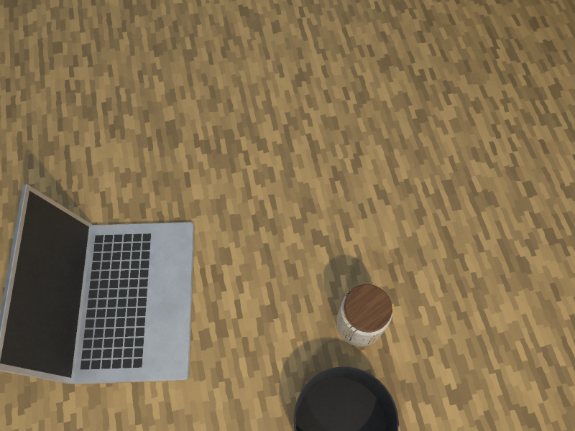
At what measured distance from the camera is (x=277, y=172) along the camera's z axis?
1.196 meters

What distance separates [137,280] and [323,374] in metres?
0.403

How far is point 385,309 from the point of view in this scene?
37.42 inches

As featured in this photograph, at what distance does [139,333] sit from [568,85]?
3.601 feet

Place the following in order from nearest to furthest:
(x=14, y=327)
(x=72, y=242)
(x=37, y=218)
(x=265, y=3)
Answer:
(x=14, y=327) → (x=37, y=218) → (x=72, y=242) → (x=265, y=3)

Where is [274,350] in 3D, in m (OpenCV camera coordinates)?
(-0.025, 0.251, 1.041)

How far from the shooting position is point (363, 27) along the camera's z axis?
4.471ft

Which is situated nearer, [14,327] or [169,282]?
[14,327]

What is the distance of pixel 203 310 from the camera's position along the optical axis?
107.1 cm

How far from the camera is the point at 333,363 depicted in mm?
1032

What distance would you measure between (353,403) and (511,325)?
339 millimetres

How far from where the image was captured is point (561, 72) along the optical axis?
1.312 meters

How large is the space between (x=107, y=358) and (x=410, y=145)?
29.78 inches

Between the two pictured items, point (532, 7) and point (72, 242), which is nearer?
point (72, 242)

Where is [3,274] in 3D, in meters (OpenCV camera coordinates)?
(-0.558, 0.115, 1.098)

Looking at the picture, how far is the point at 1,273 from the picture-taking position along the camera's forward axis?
3.603 feet

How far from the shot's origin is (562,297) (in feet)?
3.569
